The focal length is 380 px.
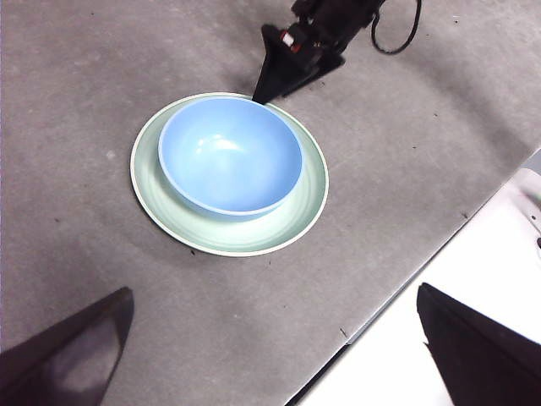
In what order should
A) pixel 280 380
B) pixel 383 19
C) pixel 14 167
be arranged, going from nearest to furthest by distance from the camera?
pixel 280 380
pixel 14 167
pixel 383 19

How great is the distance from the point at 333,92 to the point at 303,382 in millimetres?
357

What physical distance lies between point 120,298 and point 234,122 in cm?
32.6

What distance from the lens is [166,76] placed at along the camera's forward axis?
464 millimetres

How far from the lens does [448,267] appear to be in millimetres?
415

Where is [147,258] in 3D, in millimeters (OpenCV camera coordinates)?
(-117, 50, 349)

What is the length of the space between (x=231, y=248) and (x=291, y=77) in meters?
0.194

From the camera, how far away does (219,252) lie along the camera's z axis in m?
0.353

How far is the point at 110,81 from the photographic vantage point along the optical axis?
1.449 feet

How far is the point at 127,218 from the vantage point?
1.195 feet

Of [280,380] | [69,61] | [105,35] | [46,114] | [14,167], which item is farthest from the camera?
[105,35]

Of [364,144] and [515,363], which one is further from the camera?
[364,144]

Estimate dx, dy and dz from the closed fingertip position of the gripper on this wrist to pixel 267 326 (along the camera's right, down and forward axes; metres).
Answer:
(-0.009, 0.080, 0.219)

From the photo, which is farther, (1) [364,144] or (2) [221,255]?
(1) [364,144]

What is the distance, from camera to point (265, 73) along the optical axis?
1.374 ft

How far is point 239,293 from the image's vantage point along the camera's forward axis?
1.155 ft

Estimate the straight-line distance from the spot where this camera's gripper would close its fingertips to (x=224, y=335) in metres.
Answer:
0.228

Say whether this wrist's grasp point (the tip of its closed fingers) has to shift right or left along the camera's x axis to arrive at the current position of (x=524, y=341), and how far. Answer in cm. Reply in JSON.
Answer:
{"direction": "right", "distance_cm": 5.4}

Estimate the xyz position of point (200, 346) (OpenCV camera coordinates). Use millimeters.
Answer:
(-64, 120, 322)

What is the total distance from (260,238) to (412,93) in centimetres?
33.0

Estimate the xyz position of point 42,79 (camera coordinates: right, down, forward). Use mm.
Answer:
(-256, -135, 422)

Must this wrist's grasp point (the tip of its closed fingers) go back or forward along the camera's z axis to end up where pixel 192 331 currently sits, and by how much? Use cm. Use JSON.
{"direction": "forward", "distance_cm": 20.3}

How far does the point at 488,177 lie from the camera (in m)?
0.499

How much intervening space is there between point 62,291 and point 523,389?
1.097ft

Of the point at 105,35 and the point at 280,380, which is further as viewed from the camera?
the point at 105,35

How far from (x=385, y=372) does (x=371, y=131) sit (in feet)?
0.939

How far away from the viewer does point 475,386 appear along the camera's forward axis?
9.1 cm
